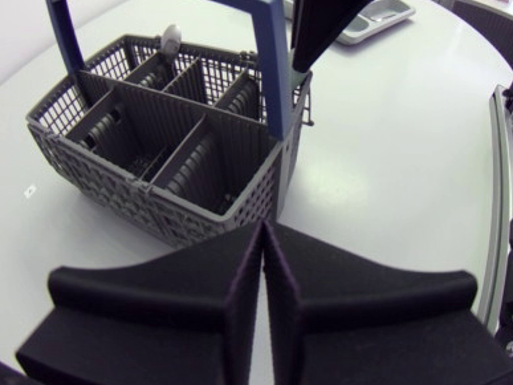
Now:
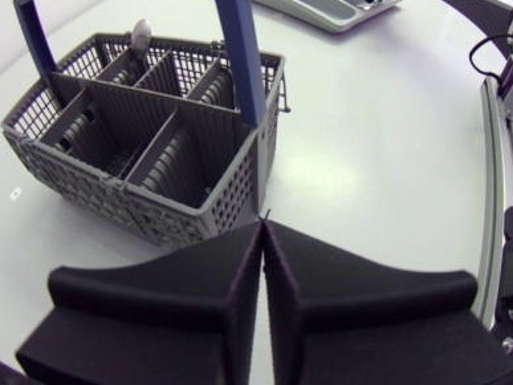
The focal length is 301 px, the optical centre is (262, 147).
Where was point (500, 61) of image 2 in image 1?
[508, 73]
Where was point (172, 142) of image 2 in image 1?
[198, 148]
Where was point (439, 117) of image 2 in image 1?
[449, 129]
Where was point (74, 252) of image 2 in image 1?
[91, 249]
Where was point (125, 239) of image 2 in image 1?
[142, 239]
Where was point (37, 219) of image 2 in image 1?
[53, 217]
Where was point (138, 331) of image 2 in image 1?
on the gripper
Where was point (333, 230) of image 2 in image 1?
[346, 235]
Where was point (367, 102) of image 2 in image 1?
[380, 113]
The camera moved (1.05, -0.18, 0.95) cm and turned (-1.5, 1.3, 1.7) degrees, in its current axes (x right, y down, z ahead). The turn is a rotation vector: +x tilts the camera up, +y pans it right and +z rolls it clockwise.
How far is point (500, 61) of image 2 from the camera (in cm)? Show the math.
Match in image 1: (508, 73)
Lens distortion: too large to triangulate
Depth by eye: about 47.6 cm
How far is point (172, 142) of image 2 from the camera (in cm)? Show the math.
Match in image 1: (198, 148)
Lens distortion: small
Corrected for the turn = (198, 148) rotated by (1.5, -1.3, -1.7) degrees = (191, 142)
Shift in x = 191 - 172 = 19 px
Pixels from centre = 191 - 262 = -71 px
Depth = (focal length * move right - pixels from centre * move ahead) / shift = (301 * 1.05 - (-71) * 0.95) / 19 = (316.05 - (-67.45)) / 19 = 383.5 / 19 = 20.2 cm
